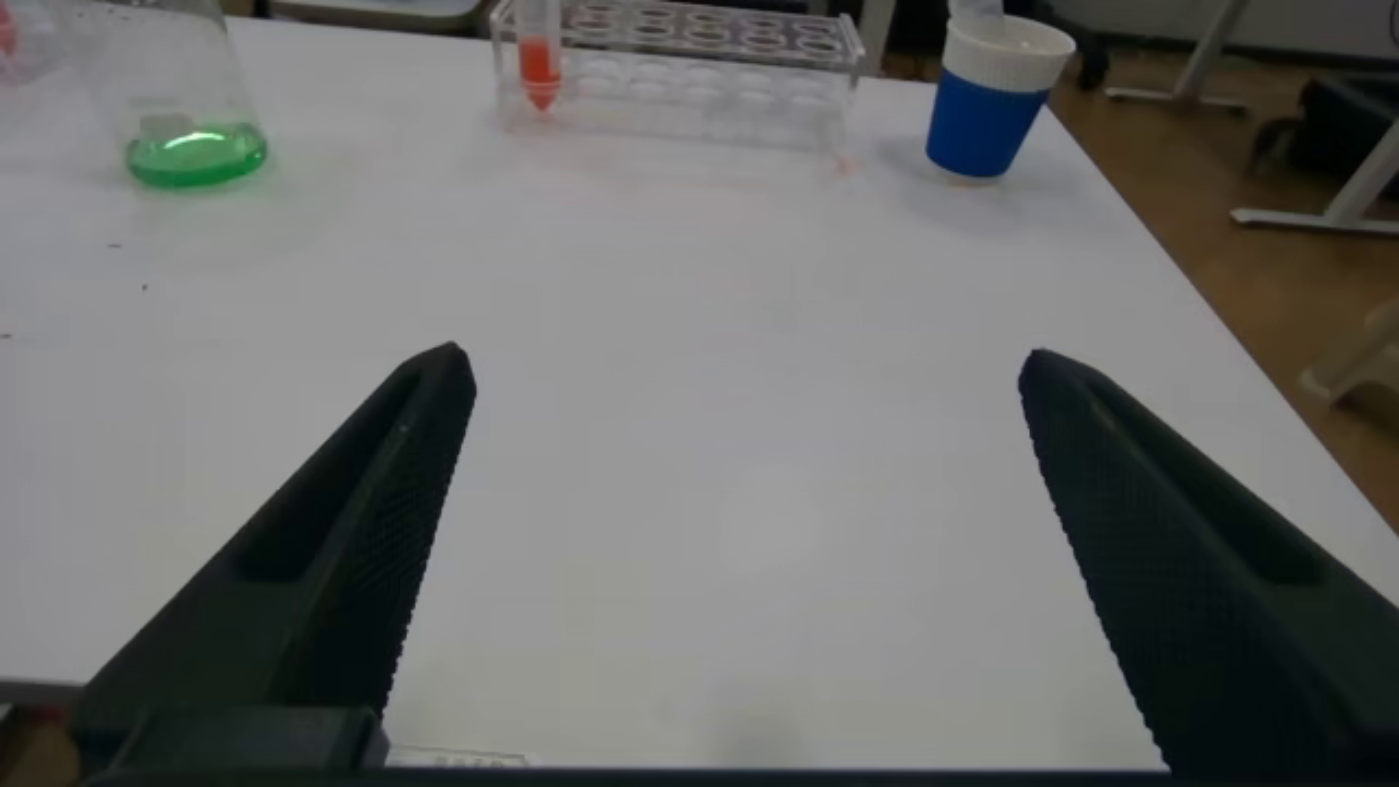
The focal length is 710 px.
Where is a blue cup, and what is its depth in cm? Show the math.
Pixel: (1008, 53)
Opposite edges: (939, 87), (1040, 106)
Size in the image = √((1040 − 939)² + (106 − 87)²) = 103 px
Actual size ≈ 6.4 cm
Distance = focal length × actual size / size in the image = 710 × 6.4 / 103 = 44.1 cm
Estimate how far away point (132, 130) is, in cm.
38.1
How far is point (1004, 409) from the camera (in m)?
0.331
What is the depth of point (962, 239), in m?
0.436
